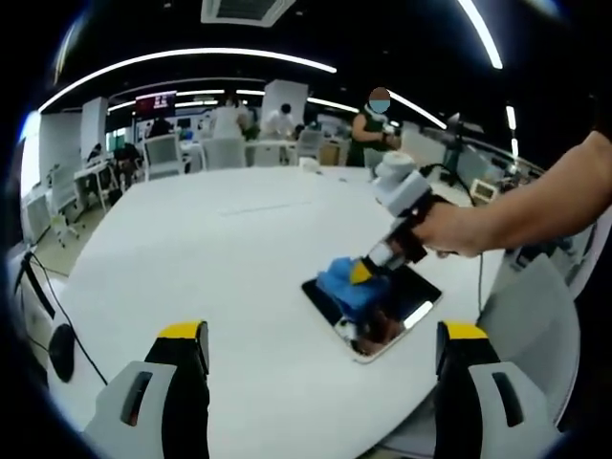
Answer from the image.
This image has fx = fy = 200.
Question: does the camera sit more than 30 centimetres from the spot at [211, 339]
Write 1 for yes and 0 for no.
Answer: 0

Question: How far away does the spot at [275, 259] sit from the point where this was shot?
Answer: Estimated at 37.6 centimetres.

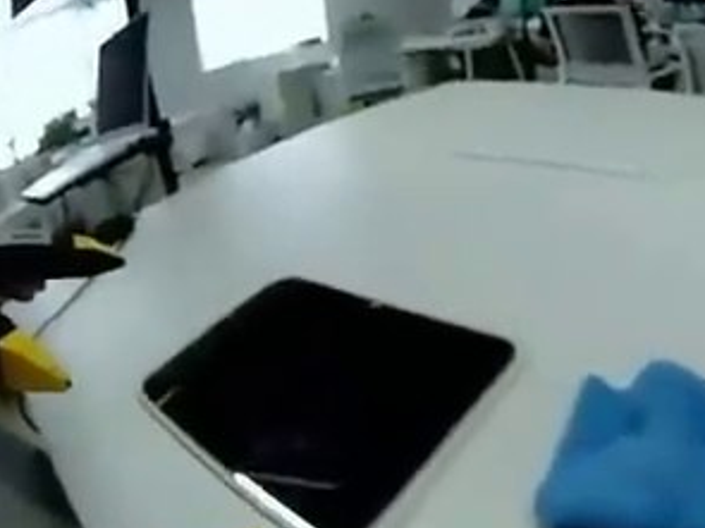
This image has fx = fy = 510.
Question: does the camera sit more than 8.7 centimetres from the spot at [627, 419]
Write 1 for yes and 0 for no.
Answer: 1

Question: How far away does the spot at [390, 309] sit from the point where this was shot?
Answer: Estimated at 34.5 centimetres.

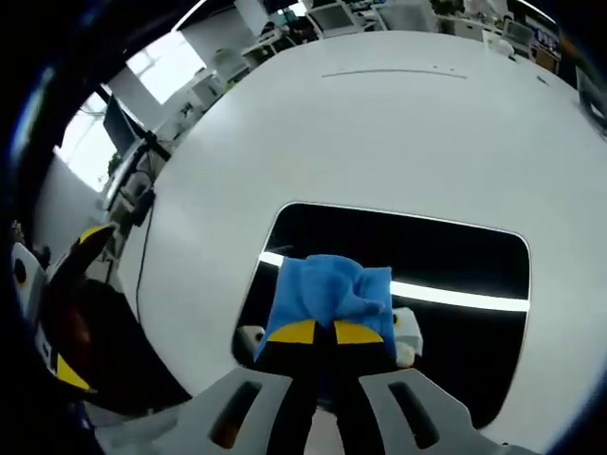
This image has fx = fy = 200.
Question: does the camera sit more than 7.3 centimetres from the spot at [432, 219]
Write 1 for yes and 0 for no.
Answer: 1

Question: How far away does the spot at [335, 310] sit from the point where this was shot?
Answer: Estimated at 10.1 centimetres.

